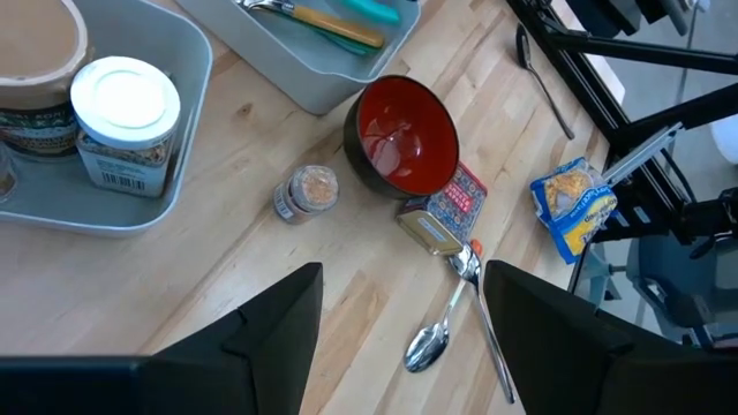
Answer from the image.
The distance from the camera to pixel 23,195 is 9.2 inches.
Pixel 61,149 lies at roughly 8.7 inches from the camera.
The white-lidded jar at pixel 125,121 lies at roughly 6.9 inches from the camera.
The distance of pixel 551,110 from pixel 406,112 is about 13.8 inches.
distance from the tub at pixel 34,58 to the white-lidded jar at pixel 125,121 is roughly 1.6 inches
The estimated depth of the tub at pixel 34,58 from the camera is 6.3 inches.
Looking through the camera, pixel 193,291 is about 10.8 inches away.
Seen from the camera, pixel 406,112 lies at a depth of 14.3 inches.
